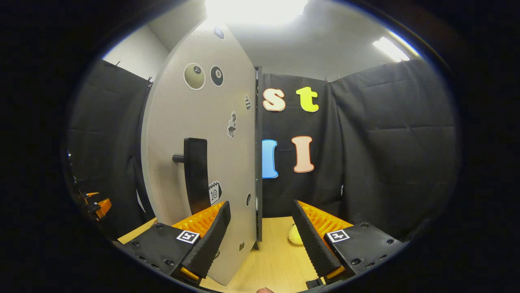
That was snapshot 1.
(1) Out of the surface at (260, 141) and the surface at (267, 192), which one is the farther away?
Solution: The surface at (267, 192).
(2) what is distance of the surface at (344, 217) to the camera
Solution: 0.737 metres.
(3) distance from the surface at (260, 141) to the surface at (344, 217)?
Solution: 0.973 metres.
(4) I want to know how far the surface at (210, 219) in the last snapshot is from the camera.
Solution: 0.100 metres.
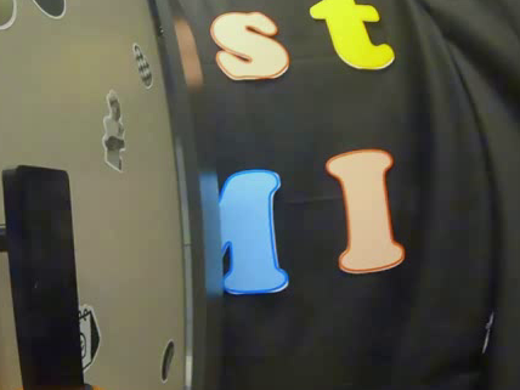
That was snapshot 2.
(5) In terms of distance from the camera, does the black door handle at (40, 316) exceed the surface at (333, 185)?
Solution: No.
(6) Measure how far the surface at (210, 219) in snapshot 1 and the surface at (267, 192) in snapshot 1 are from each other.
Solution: 0.828 metres.
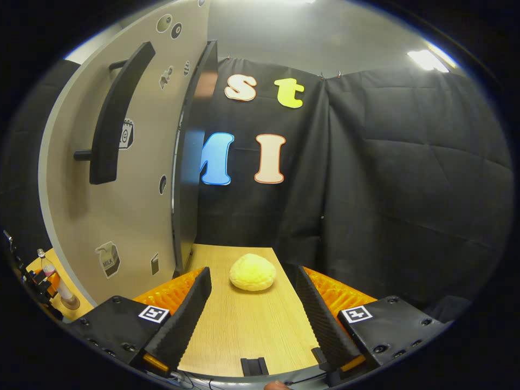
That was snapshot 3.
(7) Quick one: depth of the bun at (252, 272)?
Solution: 0.516 metres.
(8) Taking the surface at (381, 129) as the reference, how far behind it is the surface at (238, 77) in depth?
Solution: 0.164 metres.
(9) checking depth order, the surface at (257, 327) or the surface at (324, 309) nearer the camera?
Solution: The surface at (324, 309).
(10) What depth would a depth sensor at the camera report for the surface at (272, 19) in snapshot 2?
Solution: 0.930 metres.
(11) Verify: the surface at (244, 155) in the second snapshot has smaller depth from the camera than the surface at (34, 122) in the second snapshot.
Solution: No.
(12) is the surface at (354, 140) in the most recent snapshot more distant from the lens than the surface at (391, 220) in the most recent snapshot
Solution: Yes.
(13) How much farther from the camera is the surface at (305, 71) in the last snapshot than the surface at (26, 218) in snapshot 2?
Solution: 0.817 metres.
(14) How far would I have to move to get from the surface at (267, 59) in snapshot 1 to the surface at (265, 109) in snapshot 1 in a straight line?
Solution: 0.708 metres.
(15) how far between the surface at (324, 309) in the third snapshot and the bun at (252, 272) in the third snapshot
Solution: 0.496 metres.
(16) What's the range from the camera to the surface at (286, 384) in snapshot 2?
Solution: 0.857 metres.
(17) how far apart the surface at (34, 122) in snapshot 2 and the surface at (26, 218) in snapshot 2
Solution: 0.079 metres.
